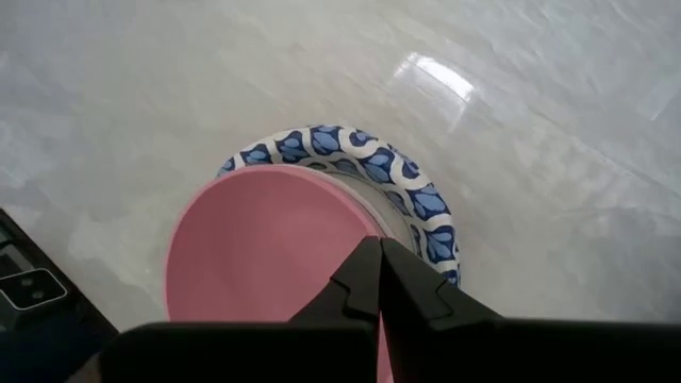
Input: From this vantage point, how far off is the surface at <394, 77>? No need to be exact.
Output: about 0.25 meters
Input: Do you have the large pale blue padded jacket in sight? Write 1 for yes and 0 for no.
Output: 0
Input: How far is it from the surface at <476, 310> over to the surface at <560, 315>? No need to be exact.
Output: about 0.22 meters
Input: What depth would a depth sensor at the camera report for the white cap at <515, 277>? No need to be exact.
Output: This image doesn't seem to have a white cap in it.
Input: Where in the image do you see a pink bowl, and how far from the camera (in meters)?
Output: <266, 245>, 0.20 meters
